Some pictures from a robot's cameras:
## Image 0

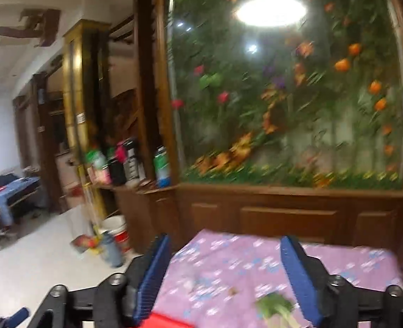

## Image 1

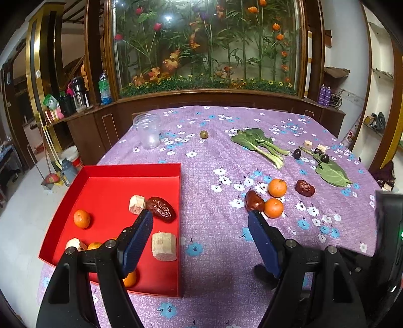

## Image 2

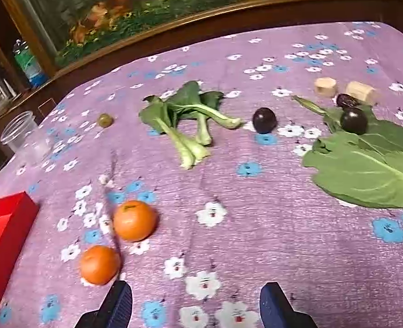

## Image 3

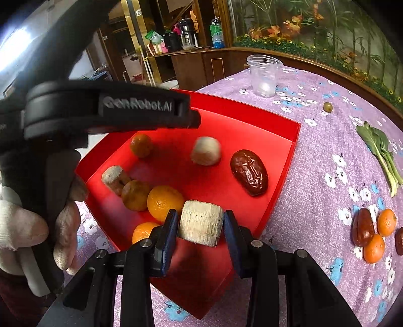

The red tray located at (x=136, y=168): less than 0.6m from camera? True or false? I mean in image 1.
true
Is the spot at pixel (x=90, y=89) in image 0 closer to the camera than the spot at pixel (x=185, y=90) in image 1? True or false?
false
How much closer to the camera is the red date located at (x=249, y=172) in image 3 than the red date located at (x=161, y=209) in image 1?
0.08m
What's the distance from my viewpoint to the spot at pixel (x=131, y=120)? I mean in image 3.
0.06m
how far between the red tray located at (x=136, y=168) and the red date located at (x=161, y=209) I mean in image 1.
0.12m
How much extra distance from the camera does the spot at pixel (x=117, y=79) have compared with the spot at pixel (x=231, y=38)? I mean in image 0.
2.73m
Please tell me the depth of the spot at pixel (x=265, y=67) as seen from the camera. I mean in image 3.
0.24m
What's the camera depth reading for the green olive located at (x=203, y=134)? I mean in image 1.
0.45m
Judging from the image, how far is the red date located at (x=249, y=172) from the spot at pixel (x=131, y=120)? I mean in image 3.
0.12m
